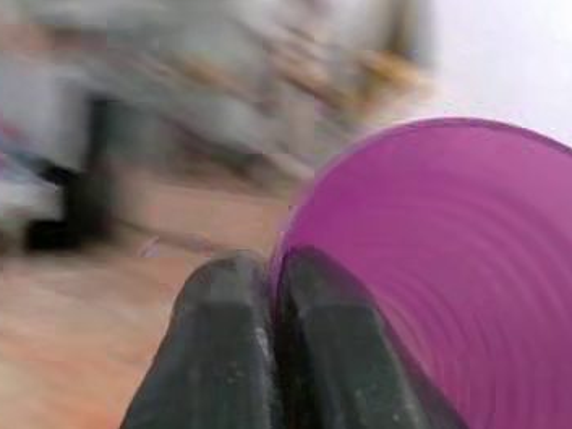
<question>I want to know how far the purple cup near column 519, row 347 is from the camera. Give it in m.</question>
<answer>0.132 meters</answer>
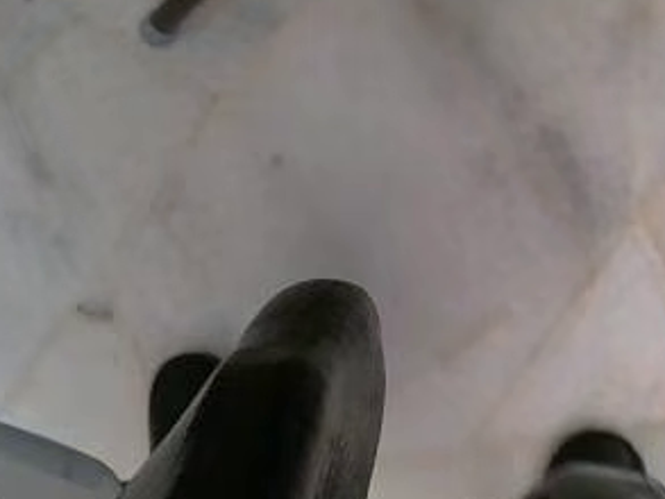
<question>I want to know how far the pale marbled floor tiles near column 464, row 150 is from the camera. Give it in m.</question>
<answer>0.660 meters</answer>
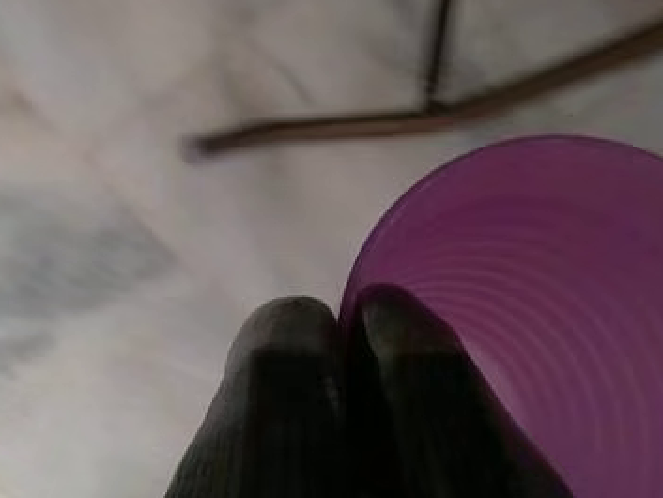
<question>I want to know how far the point at column 119, row 421 is from the camera. Give it in m.</question>
<answer>0.648 meters</answer>
